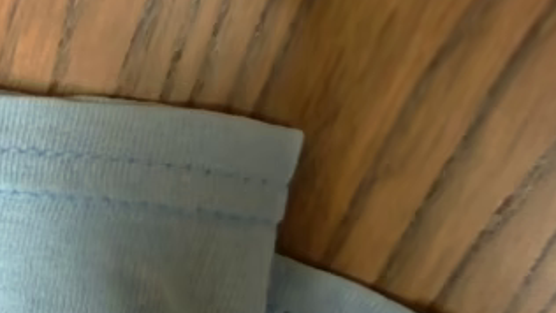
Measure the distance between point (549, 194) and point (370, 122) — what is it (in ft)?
0.10

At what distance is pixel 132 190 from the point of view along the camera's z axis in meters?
0.09

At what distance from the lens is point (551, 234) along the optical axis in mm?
91

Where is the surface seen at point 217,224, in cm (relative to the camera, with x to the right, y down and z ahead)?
(-1.0, 1.1, 8.9)

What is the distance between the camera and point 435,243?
0.09m

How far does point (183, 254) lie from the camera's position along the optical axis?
0.09 metres

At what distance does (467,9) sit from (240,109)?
0.04m

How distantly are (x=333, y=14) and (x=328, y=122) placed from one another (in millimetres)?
16

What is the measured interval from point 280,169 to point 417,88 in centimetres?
2.4

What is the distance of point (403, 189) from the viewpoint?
0.09m

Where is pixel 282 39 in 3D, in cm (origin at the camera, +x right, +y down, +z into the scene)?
(0.1, -1.7, 8.7)

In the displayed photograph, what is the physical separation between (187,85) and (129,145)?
0.01 m

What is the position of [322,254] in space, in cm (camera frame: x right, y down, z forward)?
(0.7, 1.6, 9.4)

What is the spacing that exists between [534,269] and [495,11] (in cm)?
4.1

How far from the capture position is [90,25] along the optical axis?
0.293 ft

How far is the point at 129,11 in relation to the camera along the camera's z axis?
0.290ft

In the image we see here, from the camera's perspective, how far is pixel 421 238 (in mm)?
92

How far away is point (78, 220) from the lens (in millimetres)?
90
